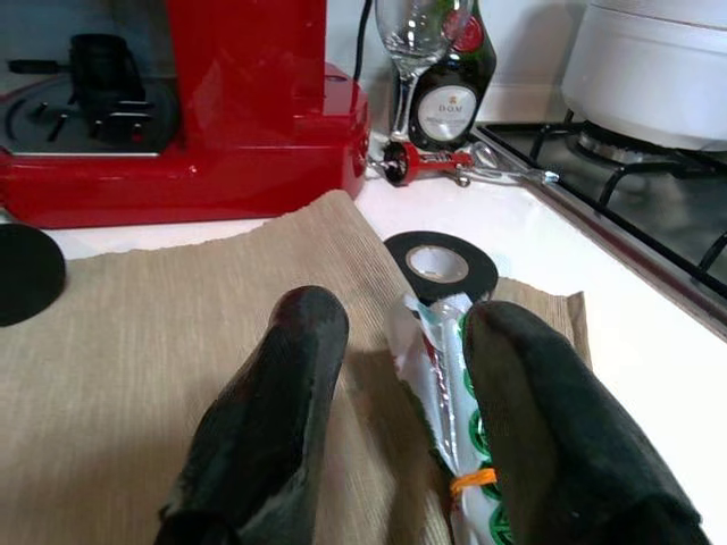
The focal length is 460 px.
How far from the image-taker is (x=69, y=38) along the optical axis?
0.376 meters

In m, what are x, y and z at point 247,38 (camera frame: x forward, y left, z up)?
(0.266, 0.071, 0.136)

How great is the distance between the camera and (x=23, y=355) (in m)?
0.210

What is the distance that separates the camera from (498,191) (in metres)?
0.419

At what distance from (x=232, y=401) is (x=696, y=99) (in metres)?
0.479

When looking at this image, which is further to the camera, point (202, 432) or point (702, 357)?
point (702, 357)

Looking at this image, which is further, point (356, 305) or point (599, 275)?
point (599, 275)

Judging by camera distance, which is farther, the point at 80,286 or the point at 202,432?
the point at 80,286

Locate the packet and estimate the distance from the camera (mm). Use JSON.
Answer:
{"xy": [444, 393], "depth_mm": 150}

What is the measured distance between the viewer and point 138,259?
0.905ft

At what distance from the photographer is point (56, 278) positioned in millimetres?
225

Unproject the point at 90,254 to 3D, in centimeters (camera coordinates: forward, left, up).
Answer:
(28.3, 17.3, 1.1)

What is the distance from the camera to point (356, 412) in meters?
0.187

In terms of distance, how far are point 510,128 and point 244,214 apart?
1.125ft

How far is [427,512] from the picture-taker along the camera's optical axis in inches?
6.14

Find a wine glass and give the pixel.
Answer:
(414, 33)

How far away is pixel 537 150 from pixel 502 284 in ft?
0.754

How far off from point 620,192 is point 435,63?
205mm

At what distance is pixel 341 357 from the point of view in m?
0.095
